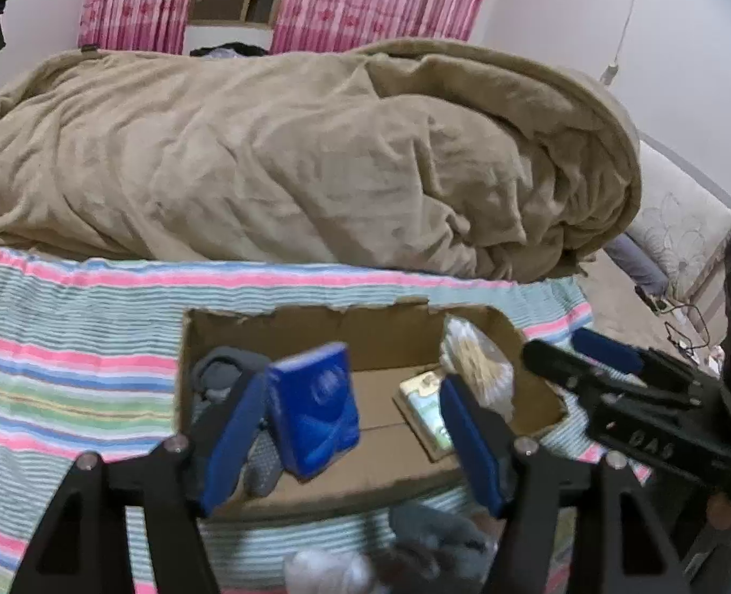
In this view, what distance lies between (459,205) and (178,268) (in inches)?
12.60

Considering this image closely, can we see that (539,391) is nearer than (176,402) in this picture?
No

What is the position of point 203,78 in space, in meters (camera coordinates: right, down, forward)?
(-0.260, -0.362, 0.407)

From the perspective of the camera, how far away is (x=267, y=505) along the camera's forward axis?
4.89 inches

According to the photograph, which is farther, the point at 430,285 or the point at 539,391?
the point at 430,285

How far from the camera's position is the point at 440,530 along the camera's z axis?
15.1 cm

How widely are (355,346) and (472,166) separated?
10.16 inches

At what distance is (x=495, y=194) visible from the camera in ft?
1.224

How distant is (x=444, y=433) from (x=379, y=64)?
0.505 meters

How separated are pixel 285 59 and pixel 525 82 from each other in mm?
377

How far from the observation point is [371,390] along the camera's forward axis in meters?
0.259

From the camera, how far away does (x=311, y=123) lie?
1.043ft

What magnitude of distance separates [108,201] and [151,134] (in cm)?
10.1

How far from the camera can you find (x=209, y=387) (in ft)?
0.608

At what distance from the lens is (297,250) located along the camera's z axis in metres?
0.334

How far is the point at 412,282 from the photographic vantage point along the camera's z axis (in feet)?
1.176

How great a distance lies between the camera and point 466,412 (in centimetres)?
9.4

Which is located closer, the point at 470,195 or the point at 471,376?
the point at 471,376

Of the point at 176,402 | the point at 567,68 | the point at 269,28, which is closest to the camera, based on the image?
the point at 176,402

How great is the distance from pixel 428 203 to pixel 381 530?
316 mm

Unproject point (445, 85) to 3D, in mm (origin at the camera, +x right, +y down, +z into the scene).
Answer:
(117, -296, 386)

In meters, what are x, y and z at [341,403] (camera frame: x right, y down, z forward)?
(-0.015, 0.067, 0.200)

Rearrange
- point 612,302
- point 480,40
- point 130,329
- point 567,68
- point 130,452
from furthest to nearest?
point 480,40, point 612,302, point 567,68, point 130,329, point 130,452
